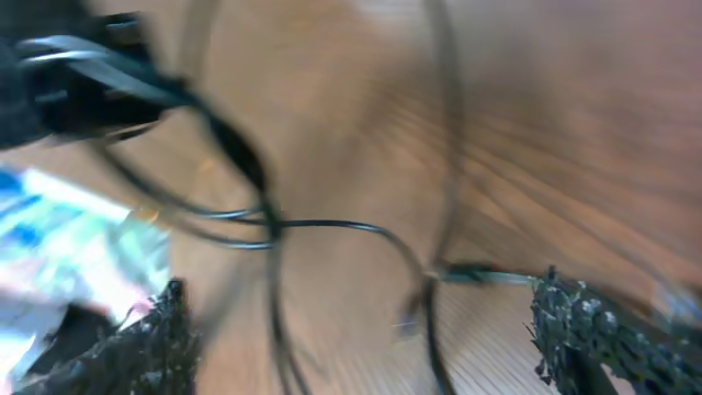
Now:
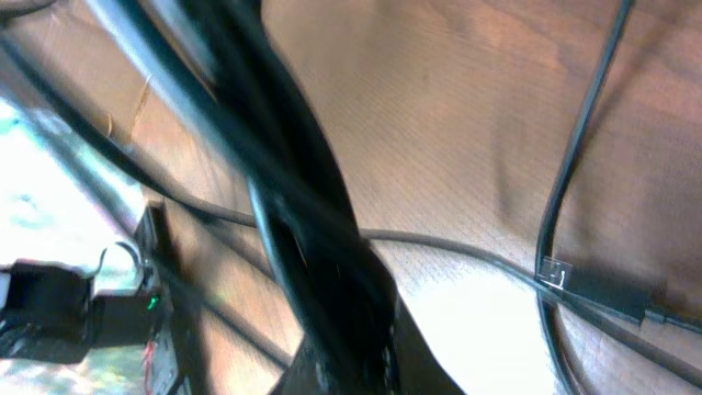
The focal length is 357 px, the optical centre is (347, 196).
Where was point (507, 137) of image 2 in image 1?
[402, 224]
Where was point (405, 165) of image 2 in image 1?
[349, 243]
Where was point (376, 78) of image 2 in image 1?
[341, 189]
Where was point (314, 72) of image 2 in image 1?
[307, 185]
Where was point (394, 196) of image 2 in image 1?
[340, 264]
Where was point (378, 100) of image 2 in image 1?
[341, 203]
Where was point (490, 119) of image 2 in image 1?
[395, 213]
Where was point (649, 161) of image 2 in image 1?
[461, 235]
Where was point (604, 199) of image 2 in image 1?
[441, 257]
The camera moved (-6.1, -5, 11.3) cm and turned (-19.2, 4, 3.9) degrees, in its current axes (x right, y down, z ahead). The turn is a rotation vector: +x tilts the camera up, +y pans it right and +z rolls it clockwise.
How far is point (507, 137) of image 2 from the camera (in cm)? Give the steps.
Same point in image 1: (402, 224)
Lens distortion: small
Without the rotation = (402, 224) rotated by (19.2, -4, -3.9) degrees = (375, 99)
Shift in x = 375 - 507 = -132 px
Pixels from centre = 375 - 347 = 28 px
Depth = (focal length * move right - pixels from centre * move ahead) / shift = (357 * (-6.1) - 28 * 11.3) / (-132) = (-2177.7 - 316.4) / (-132) = -2494.1 / (-132) = 18.9 cm
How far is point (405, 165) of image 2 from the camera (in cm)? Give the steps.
Same point in image 1: (349, 243)
Lens distortion: small
Without the rotation = (349, 243) rotated by (19.2, -4, -3.9) degrees = (323, 123)
Shift in x = 323 - 405 = -82 px
Pixels from centre = 323 - 347 = -24 px
Depth = (focal length * move right - pixels from centre * move ahead) / shift = (357 * (-6.1) - (-24) * 11.3) / (-82) = (-2177.7 - (-271.2)) / (-82) = -1906.5 / (-82) = 23.2 cm
